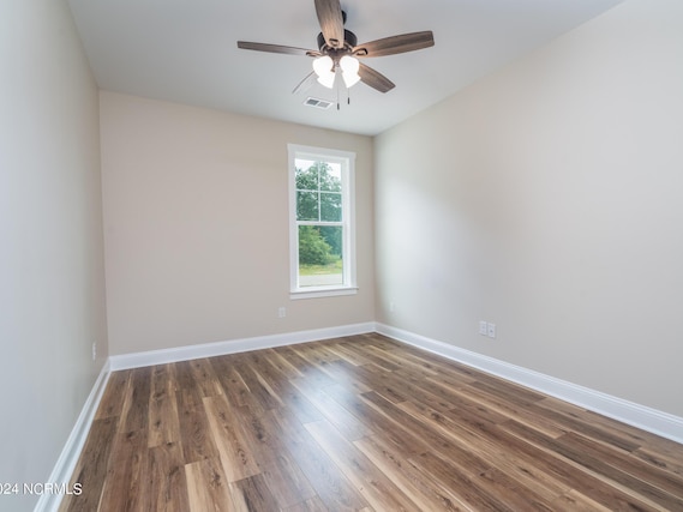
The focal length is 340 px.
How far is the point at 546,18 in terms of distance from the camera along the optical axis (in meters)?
2.28

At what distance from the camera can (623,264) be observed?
7.22ft

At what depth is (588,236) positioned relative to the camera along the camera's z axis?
2383 millimetres

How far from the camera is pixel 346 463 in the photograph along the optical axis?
1882 mm

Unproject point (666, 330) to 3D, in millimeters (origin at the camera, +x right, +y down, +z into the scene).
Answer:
(2000, 457, 2015)

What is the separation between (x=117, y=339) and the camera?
3503mm

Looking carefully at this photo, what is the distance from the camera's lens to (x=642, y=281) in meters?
2.12

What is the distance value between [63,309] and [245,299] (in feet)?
7.12

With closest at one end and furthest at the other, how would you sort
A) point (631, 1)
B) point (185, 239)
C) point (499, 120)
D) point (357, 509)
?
point (357, 509) < point (631, 1) < point (499, 120) < point (185, 239)

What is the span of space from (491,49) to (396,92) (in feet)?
3.21

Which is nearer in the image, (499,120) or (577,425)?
(577,425)

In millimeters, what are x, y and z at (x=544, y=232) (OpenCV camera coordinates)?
(1620, -192, 2665)

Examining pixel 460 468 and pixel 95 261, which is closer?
pixel 460 468

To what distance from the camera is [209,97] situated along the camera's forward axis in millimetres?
3557

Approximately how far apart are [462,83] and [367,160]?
5.89ft

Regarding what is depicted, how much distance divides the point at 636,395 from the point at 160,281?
163 inches

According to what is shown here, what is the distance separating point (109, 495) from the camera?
1.70 meters

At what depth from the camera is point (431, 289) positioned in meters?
3.82

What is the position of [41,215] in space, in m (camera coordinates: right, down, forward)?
(-1.38, -0.19, 1.67)

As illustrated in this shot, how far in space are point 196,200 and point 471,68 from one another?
9.92 feet

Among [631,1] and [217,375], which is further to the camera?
[217,375]

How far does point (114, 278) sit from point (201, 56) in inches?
87.7

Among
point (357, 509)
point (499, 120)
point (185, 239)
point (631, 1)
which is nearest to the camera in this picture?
point (357, 509)
